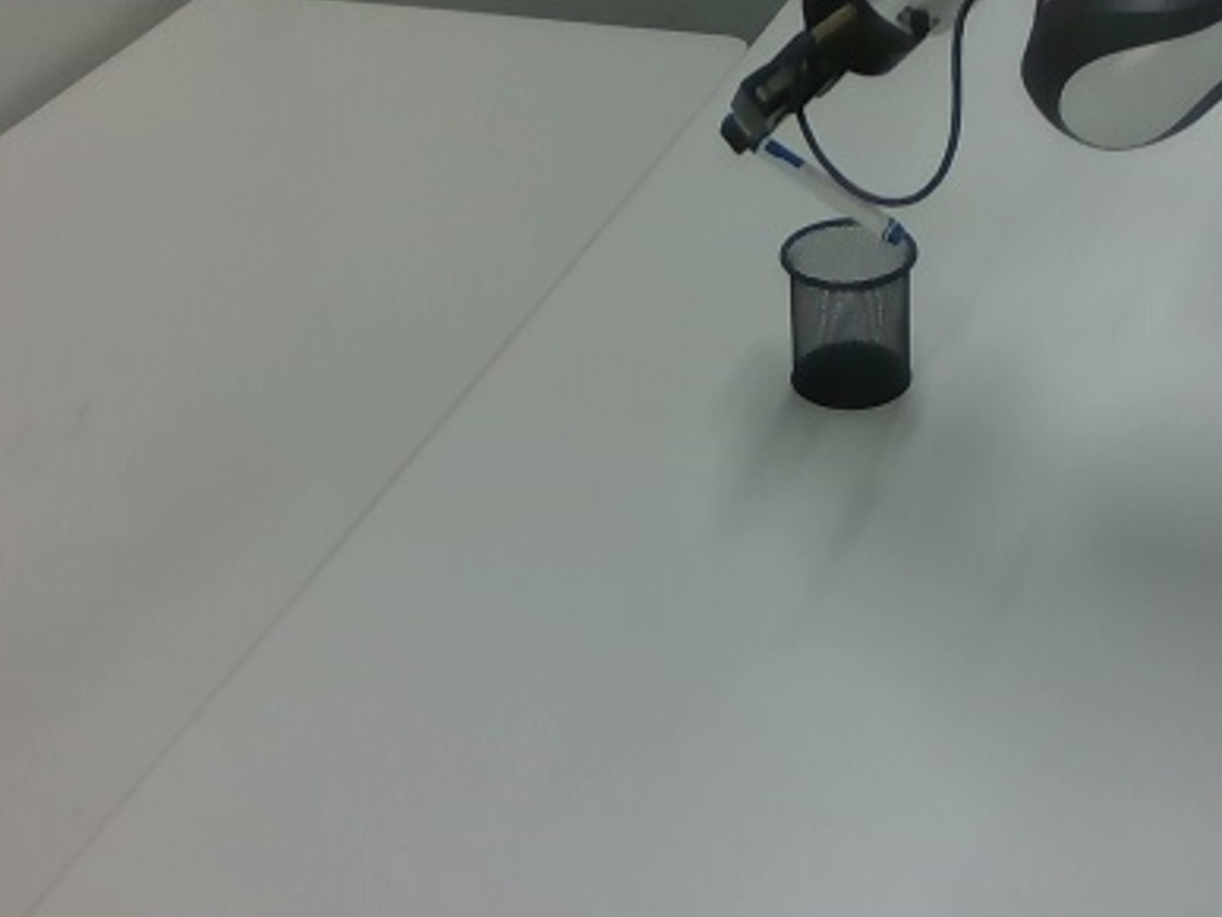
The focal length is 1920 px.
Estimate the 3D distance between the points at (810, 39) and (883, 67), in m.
0.05
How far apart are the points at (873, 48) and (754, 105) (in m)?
0.08
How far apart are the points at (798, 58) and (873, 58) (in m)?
0.05
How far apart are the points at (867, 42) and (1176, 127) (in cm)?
19.8
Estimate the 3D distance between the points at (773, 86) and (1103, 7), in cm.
23.5
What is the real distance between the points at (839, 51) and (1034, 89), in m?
0.14
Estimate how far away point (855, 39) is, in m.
1.12
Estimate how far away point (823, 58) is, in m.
1.15
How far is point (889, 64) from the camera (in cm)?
114.7
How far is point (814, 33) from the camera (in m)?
1.14
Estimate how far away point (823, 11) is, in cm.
112.8
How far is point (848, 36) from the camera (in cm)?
112.5
